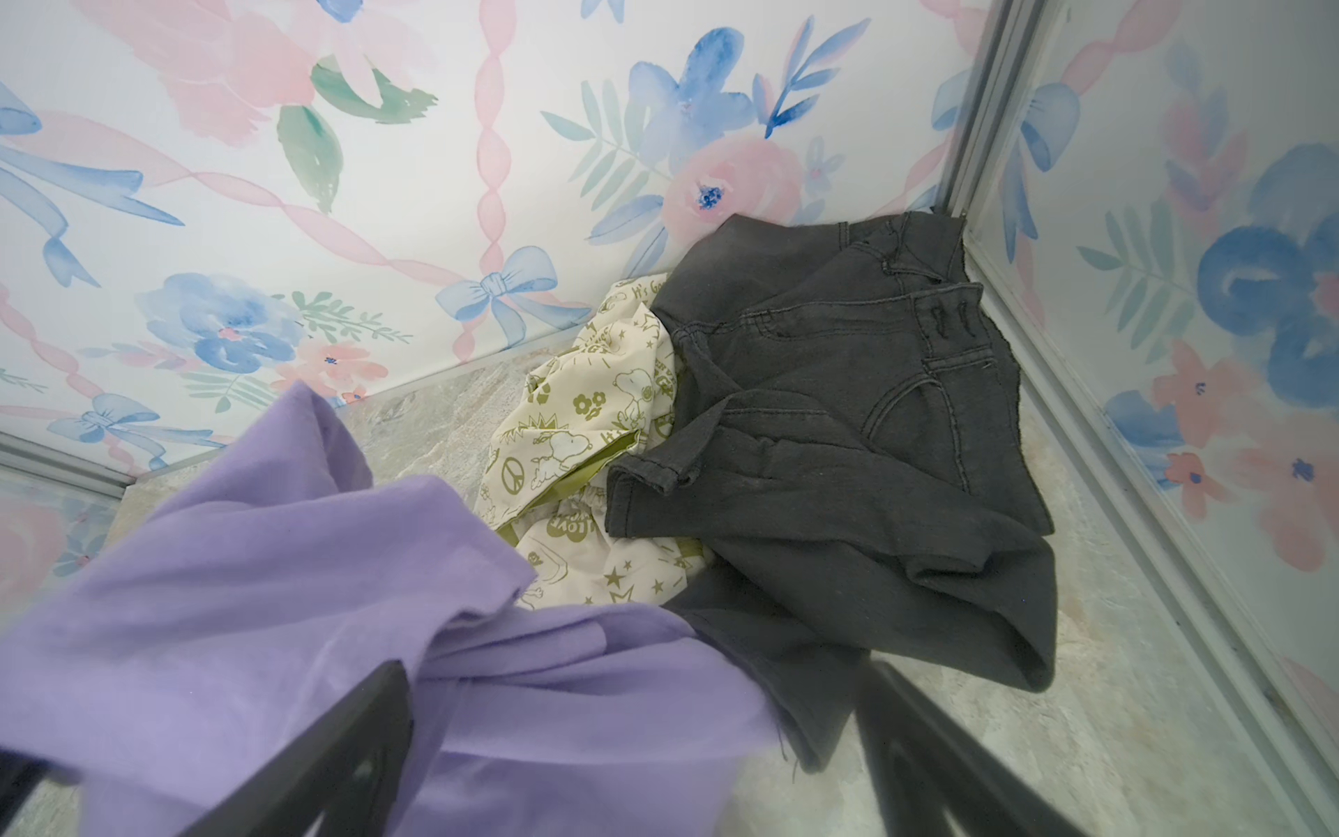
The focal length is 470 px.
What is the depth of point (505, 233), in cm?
48.5
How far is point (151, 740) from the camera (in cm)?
10.0
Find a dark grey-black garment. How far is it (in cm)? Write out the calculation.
Position in the image: (839, 466)
Edge pixels: (658, 535), (1017, 406)
Apparent span = √((1017 - 658)² + (535 - 406)²) = 381 px
Actual span ≈ 29.0 cm
Depth = focal length × actual span / apparent span = 470 × 29.0 / 381 = 35.8 cm
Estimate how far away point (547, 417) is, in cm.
41.8
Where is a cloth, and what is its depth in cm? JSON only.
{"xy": [593, 413], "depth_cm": 39.7}
